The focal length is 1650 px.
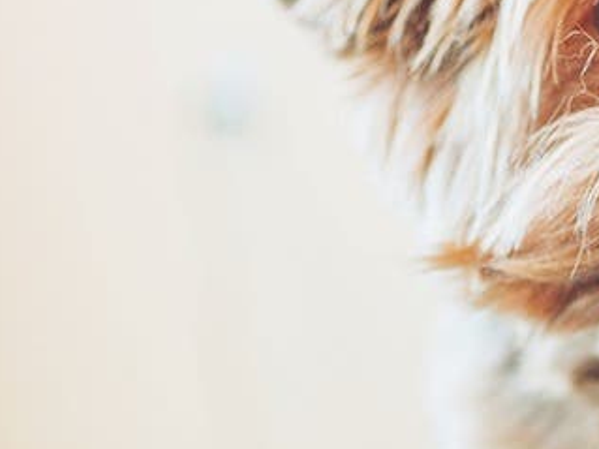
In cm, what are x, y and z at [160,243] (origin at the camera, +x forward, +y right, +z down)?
(153, -13, 2)

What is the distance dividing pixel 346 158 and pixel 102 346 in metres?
1.02

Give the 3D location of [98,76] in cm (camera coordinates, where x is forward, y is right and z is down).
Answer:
(145, -17, -13)

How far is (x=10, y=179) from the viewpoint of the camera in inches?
71.8

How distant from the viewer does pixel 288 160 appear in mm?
998

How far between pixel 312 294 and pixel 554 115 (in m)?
0.72

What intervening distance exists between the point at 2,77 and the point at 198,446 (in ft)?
1.53

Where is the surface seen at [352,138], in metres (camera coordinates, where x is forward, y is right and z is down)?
(0.45, 0.01, -0.02)

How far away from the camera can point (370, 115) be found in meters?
0.40

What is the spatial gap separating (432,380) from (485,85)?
13 cm

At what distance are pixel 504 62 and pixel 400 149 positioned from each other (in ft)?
0.14

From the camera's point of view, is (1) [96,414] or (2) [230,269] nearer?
(2) [230,269]

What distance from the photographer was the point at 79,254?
169cm

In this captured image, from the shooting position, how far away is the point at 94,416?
1749 mm

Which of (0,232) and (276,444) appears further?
(0,232)

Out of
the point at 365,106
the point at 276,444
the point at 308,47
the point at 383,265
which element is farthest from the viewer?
the point at 276,444

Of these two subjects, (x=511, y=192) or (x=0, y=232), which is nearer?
(x=511, y=192)

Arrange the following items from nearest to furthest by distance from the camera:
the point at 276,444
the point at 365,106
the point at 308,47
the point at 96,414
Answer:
the point at 365,106
the point at 308,47
the point at 276,444
the point at 96,414

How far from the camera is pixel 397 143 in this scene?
0.39m

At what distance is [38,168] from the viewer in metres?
1.73

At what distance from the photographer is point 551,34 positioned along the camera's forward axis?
0.35 m

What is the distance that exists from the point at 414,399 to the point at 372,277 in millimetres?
65

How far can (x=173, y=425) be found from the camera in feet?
5.11
